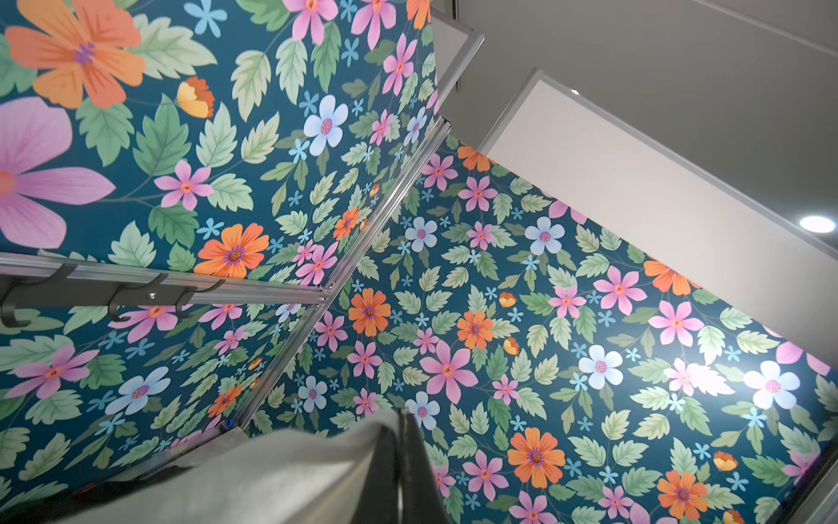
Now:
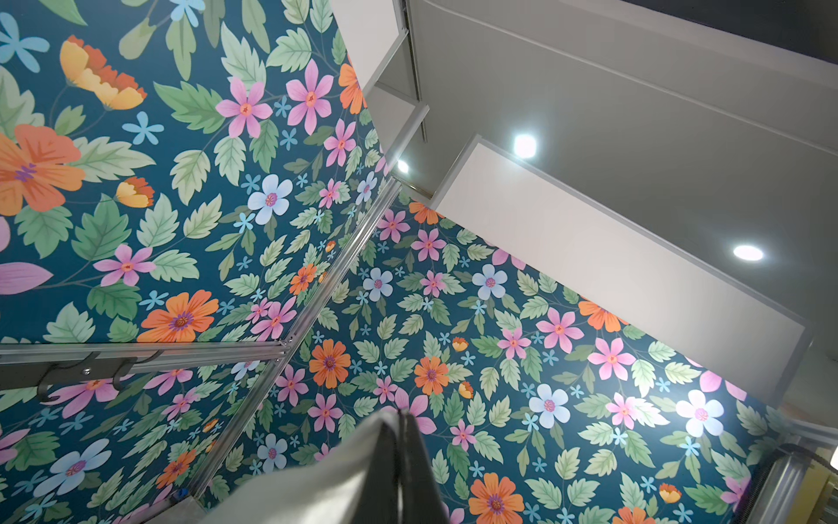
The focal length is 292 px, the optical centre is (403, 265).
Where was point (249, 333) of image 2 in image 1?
[294, 275]
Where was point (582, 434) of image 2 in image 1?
[634, 397]
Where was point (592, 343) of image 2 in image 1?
[655, 306]
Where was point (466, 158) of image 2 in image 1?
[523, 98]
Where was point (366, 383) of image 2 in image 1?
[407, 334]
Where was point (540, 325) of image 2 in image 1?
[597, 284]
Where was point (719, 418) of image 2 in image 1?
[793, 391]
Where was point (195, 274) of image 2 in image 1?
[249, 205]
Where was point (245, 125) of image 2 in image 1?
[309, 25]
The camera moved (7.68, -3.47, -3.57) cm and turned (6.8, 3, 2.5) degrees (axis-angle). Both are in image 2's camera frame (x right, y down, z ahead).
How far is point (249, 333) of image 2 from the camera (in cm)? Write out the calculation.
Match in image 1: (294, 275)
Lens distortion: small
Without the rotation = (294, 275) rotated by (-6.8, -3, -2.5) degrees = (276, 316)
Shift in x = 276 - 249 = 27 px
Pixels from centre = 276 - 403 = -127 px
Depth = (focal length * move right - pixels from centre * move ahead) / shift = (292 * 7.68 - (-127) * (-3.57)) / 27 = (2242.56 - 453.39) / 27 = 1789.17 / 27 = 66.3 cm
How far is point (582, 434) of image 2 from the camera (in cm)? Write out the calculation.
Match in image 1: (634, 397)
Lens distortion: small, but non-square pixels can throw off triangulation
Estimated depth ~ 64.8 cm
